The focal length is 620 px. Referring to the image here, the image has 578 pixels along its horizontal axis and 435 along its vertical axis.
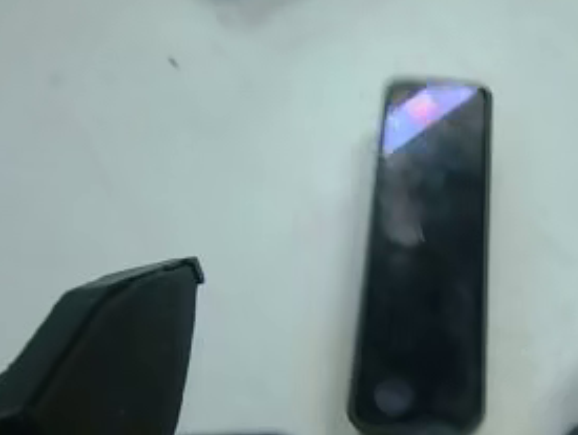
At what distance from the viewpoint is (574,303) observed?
13.7 cm

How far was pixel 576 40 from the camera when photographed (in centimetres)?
17.8

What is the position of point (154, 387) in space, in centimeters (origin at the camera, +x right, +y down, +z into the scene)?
(-2.0, 2.6, 9.9)

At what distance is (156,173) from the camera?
0.576 ft

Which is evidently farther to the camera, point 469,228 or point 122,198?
point 122,198

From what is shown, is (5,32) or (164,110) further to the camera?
(5,32)

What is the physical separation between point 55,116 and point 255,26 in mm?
60

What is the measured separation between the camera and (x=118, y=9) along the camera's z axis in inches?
8.21

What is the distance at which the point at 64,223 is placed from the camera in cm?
17.2

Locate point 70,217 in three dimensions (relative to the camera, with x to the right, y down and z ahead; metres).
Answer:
(-0.052, 0.001, 0.172)

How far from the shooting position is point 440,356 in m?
0.121

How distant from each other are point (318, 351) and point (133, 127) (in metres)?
0.082

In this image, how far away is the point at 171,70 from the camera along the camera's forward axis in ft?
0.635

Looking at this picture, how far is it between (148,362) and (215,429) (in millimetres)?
47

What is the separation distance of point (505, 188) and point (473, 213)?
25mm

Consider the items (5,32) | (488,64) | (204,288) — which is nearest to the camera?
(204,288)

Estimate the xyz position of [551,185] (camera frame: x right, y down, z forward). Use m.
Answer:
(0.067, -0.009, 0.155)

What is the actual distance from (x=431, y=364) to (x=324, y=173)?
0.213ft

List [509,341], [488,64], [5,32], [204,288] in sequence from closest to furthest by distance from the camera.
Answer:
[509,341] → [204,288] → [488,64] → [5,32]

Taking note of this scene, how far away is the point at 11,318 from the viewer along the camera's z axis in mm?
160

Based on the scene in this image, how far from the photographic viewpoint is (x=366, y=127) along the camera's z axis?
6.83 inches

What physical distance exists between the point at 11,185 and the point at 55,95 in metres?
0.029

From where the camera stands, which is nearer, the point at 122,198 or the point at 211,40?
the point at 122,198
